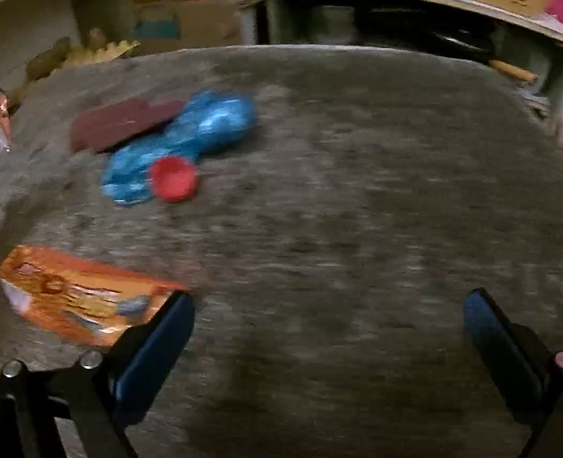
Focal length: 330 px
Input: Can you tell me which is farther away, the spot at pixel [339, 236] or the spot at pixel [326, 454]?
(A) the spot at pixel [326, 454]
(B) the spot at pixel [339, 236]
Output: (B)
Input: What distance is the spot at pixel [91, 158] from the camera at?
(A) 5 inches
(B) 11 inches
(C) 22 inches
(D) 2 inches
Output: (B)
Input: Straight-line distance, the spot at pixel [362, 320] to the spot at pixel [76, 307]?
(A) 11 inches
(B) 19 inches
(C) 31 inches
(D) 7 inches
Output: (D)
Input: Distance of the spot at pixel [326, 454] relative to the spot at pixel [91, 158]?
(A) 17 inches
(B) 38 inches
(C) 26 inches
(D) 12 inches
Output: (D)
